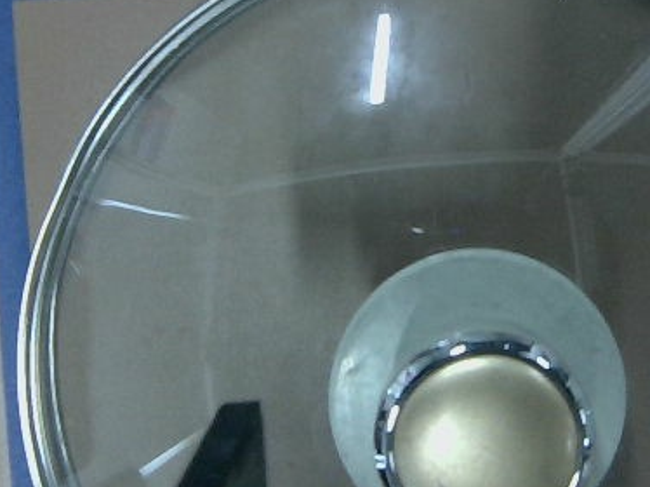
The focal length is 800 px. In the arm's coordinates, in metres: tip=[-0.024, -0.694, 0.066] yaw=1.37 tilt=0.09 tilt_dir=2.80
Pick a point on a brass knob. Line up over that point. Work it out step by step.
Brass knob: at (482, 449)
Going straight down, the gripper lands at: (496, 420)
Error right in the image ≈ -0.003 m
Error up in the image ≈ -0.005 m
Image right, in the arm's axes = (cos(yaw), sin(yaw)) = (cos(1.37), sin(1.37)) = (0.199, 0.980)
Image up, in the arm's axes = (-sin(yaw), cos(yaw)) = (-0.980, 0.199)
Move = error right * image right + error up * image up = -0.003 * (0.199, 0.980) + (-0.005) * (-0.980, 0.199) = (0.004, -0.004) m
New position = tip + move = (-0.024, -0.694) + (0.004, -0.004) = (-0.020, -0.698) m
Distance to move = sqrt(0.004^2 + (-0.004)^2) = 0.006 m
Lined up already (within 0.02 m)? 0.006 < 0.02, so yes
